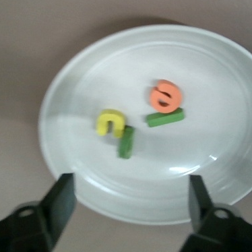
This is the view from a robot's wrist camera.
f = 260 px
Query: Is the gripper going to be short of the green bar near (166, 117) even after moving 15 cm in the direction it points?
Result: No.
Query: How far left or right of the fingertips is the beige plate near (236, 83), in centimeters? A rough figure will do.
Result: About 8 cm to the right, I think.
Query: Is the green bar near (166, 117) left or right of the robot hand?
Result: Easy: right.
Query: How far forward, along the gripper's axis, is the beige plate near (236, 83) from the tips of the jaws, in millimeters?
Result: Roughly 55 mm ahead of the tips.
